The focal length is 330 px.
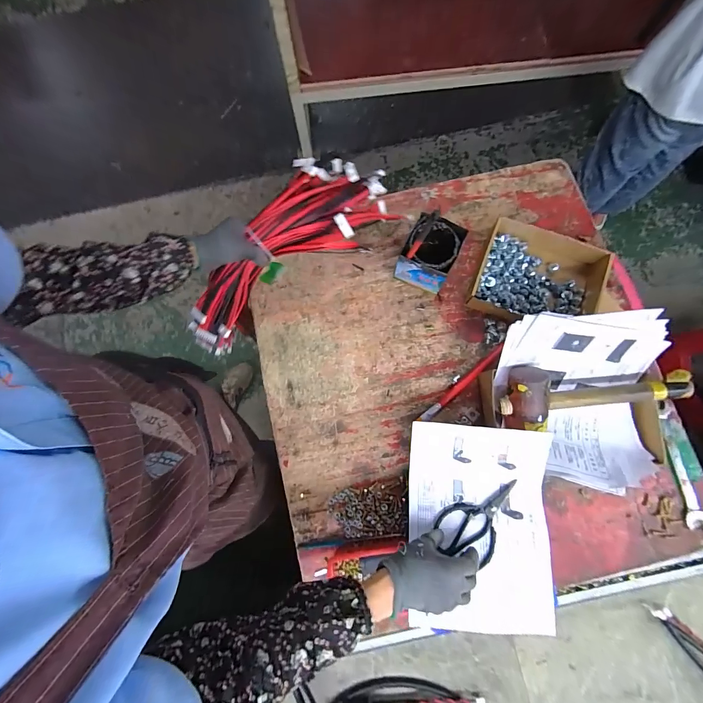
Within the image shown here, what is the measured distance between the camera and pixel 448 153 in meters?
1.49

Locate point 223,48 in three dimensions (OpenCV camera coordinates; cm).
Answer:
(-59.3, -139.8, 151.6)

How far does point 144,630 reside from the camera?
0.22 m

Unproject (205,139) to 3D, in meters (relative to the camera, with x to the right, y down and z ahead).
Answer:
(-0.707, -1.027, 1.593)

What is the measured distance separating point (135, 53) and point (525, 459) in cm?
228.3

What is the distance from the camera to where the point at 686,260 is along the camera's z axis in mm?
1342

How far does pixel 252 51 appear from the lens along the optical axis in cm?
148.7

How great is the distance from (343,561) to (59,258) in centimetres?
58.1

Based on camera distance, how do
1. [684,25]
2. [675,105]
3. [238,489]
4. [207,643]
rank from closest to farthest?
[207,643]
[238,489]
[684,25]
[675,105]

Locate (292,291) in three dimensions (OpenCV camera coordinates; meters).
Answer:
(-0.118, -0.120, 0.661)

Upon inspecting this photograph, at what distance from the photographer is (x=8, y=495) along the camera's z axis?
178mm

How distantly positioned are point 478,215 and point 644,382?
418 mm

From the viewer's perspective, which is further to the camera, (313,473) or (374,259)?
(374,259)

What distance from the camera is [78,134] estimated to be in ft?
5.40

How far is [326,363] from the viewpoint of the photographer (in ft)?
2.08

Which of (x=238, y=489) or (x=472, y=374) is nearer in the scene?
(x=238, y=489)

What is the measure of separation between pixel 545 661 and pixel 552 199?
33.10 inches

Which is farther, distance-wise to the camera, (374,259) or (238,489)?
(374,259)

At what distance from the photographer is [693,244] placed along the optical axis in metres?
1.37

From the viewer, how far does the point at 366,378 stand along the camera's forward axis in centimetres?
62.7

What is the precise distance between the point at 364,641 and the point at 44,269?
0.72 m

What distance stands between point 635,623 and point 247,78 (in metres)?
2.19

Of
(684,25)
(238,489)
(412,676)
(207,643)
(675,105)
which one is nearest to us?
(207,643)
